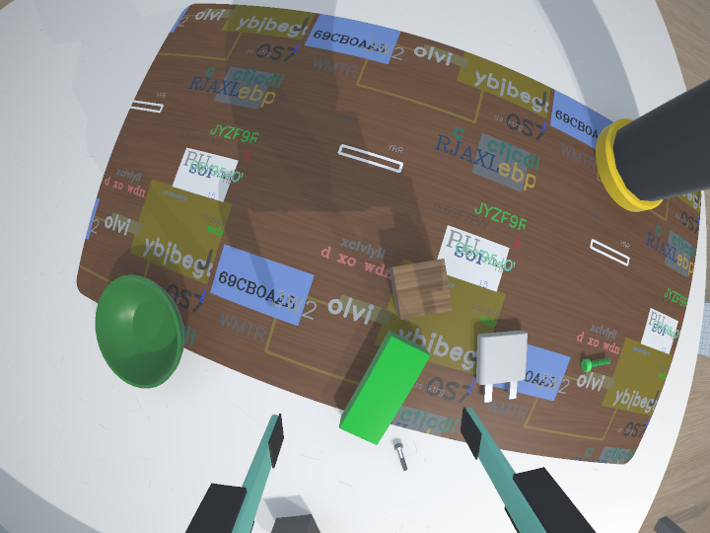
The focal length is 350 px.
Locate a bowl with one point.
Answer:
(139,331)

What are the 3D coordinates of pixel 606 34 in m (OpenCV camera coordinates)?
(0.287, -0.264, 0.255)

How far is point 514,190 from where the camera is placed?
0.847 feet

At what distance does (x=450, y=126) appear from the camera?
0.854 ft

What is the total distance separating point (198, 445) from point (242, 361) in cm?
10.1

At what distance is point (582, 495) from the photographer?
0.252m

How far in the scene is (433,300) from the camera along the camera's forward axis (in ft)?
0.738

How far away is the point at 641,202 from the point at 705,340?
1.286 metres

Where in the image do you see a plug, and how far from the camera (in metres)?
[501,360], 0.243 metres

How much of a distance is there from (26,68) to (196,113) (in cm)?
37.7

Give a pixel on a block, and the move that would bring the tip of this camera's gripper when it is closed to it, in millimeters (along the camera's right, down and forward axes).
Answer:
(384, 388), offset (11, 0, 61)

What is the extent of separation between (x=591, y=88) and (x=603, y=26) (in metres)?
0.110

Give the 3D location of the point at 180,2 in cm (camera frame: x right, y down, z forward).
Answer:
(-19.4, -29.4, 27.1)

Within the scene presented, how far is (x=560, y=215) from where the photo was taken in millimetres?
257

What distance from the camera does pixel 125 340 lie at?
259mm

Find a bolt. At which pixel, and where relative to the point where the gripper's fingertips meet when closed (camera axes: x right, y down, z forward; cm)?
(400, 455), offset (2.8, 6.8, 7.8)

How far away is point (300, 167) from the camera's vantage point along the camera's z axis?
0.867ft

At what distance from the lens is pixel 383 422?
0.777ft
